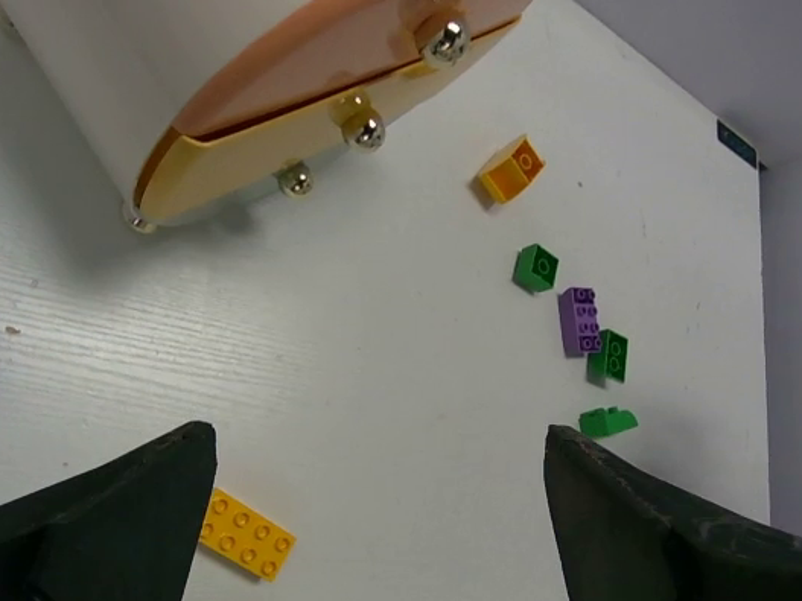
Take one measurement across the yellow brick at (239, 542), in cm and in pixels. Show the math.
True span ≈ 3.2 cm
Edge pixels: (229, 560), (257, 513)
Span in pixels = √((257 - 229)² + (560 - 513)²) = 55 px
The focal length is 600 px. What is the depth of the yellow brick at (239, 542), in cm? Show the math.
Depth = focal length × true span / span in pixels = 600 × 3.2 / 55 = 34.9 cm
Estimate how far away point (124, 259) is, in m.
0.364
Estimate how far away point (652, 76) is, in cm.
73.1
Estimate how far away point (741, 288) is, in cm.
79.5
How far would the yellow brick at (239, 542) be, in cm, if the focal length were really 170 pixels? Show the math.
Depth = focal length × true span / span in pixels = 170 × 3.2 / 55 = 9.9 cm
